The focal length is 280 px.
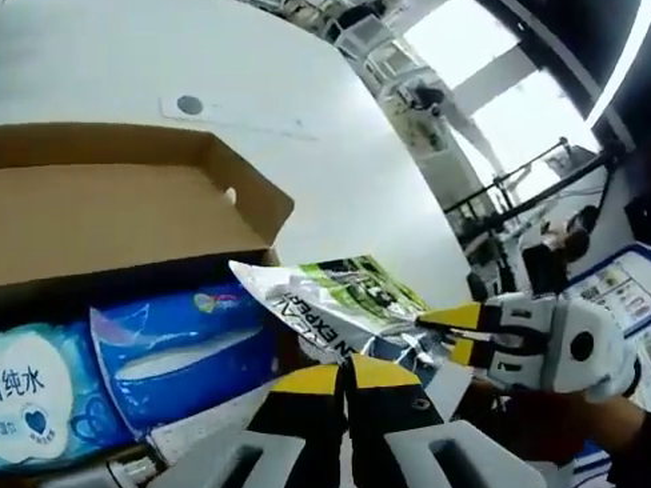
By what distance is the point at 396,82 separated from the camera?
6.635ft

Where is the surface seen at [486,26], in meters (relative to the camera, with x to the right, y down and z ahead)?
(2.856, -3.942, 3.336)

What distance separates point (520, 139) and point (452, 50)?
2.029 meters

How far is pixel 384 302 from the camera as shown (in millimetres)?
194

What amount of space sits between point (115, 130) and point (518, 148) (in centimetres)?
503.3

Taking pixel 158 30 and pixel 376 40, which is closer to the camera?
pixel 158 30

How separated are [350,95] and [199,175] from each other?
0.633m

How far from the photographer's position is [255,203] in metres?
0.225

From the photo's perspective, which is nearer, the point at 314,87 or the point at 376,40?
the point at 314,87

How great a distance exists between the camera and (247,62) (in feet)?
1.535

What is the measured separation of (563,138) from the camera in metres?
1.326

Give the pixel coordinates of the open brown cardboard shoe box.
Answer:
[74, 200]

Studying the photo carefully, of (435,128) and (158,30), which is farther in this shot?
(435,128)

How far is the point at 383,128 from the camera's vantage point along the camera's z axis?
30.92 inches

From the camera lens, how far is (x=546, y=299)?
184 millimetres

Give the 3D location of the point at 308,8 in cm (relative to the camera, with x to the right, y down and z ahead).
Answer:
(-27.2, -315.9, 283.4)

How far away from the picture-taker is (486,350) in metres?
0.177

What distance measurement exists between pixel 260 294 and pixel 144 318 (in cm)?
8.3
